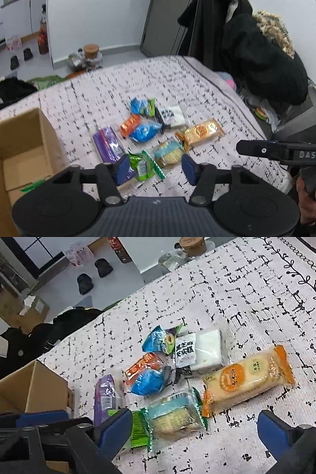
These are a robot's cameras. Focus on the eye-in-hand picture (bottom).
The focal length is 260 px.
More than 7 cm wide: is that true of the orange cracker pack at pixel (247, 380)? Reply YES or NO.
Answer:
NO
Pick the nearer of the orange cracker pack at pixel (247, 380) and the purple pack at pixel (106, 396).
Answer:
the orange cracker pack
